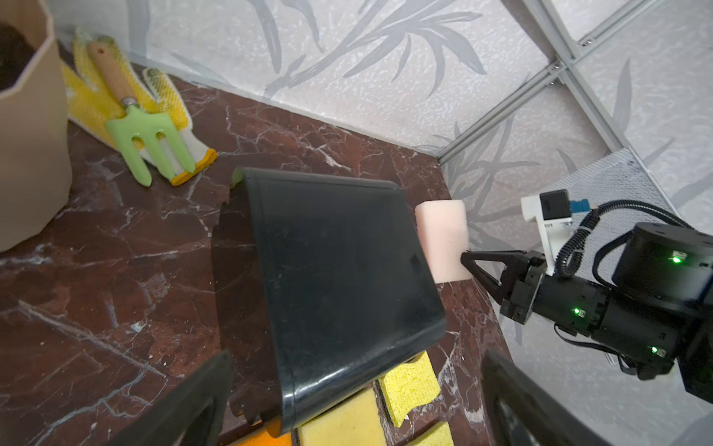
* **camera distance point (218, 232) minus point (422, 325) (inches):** 3.9
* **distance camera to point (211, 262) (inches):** 13.0
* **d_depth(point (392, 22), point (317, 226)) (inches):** 9.5
